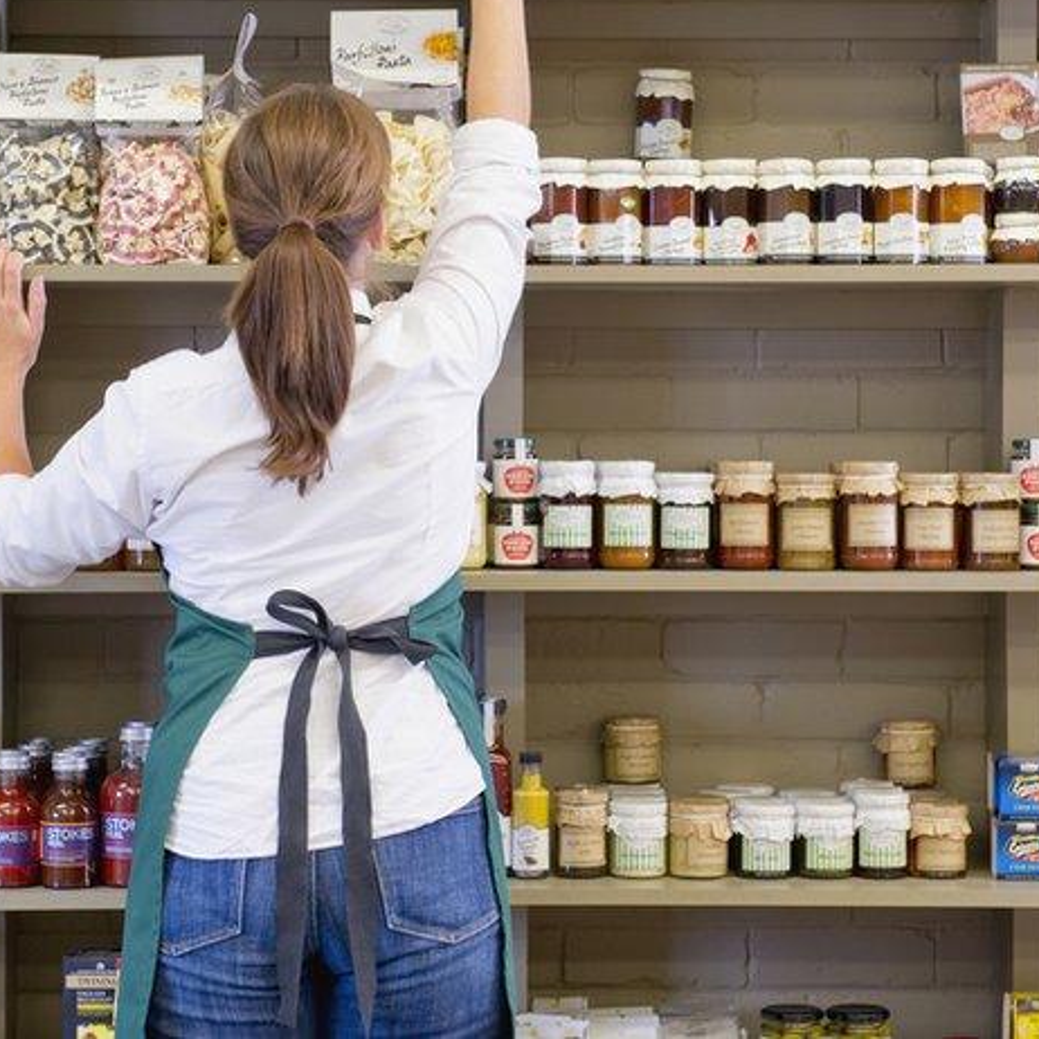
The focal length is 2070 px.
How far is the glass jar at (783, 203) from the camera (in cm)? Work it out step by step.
Edge pixels: (787, 157), (786, 262)
Real size ≈ 15.2 cm
Size in pixels = sqrt((787 - 786)^2 + (262 - 157)^2) = 105 px
Depth = focal length * real size / size in pixels = 2070 * 15.2 / 105 = 299.7 cm
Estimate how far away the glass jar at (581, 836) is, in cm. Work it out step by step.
Edge pixels: (581, 784), (581, 877)
Real size ≈ 13.6 cm
Size in pixels = 877 - 784 = 93 px
Depth = focal length * real size / size in pixels = 2070 * 13.6 / 93 = 302.7 cm
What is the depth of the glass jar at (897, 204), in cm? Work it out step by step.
Edge pixels: (901, 157), (900, 263)
Real size ≈ 15.2 cm
Size in pixels = sqrt((901 - 900)^2 + (263 - 157)^2) = 106 px
Depth = focal length * real size / size in pixels = 2070 * 15.2 / 106 = 296.8 cm
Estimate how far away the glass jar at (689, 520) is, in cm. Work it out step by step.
Edge pixels: (685, 471), (685, 568)
Real size ≈ 14.0 cm
Size in pixels = 568 - 471 = 97 px
Depth = focal length * real size / size in pixels = 2070 * 14.0 / 97 = 298.8 cm
